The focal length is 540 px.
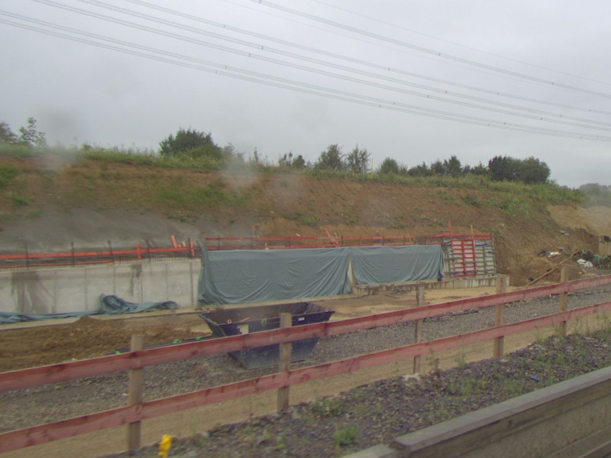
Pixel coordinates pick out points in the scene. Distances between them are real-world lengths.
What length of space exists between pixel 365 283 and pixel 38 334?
65.9 ft

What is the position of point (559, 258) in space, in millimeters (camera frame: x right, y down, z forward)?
(22364, 2490, 45432)

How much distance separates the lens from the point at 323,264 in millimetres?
34487

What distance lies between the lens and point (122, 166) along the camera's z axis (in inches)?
1445

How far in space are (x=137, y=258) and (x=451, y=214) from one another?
1119 inches

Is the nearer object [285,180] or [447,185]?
[285,180]

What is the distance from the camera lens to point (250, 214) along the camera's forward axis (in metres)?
36.6

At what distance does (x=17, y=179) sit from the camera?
106 ft

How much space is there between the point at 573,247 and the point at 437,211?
49.0ft

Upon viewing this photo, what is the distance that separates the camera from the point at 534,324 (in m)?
21.7

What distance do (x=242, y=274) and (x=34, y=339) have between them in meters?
12.7

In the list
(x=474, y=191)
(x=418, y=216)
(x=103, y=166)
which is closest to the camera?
(x=103, y=166)

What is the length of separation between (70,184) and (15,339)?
15.0 m

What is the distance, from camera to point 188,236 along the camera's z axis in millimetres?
32820

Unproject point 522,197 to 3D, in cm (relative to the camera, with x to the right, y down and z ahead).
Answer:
(2364, -334, 5650)

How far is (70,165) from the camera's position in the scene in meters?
35.0

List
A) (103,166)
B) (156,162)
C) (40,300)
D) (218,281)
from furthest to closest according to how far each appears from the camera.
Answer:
1. (156,162)
2. (103,166)
3. (218,281)
4. (40,300)

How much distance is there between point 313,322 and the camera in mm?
16873

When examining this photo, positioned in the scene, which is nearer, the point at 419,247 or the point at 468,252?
the point at 419,247

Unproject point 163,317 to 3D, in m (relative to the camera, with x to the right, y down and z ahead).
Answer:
(-6.44, 3.94, 25.65)

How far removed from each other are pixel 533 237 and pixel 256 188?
27171 mm

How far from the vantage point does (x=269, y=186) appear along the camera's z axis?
133 feet

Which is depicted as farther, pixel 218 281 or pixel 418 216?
pixel 418 216
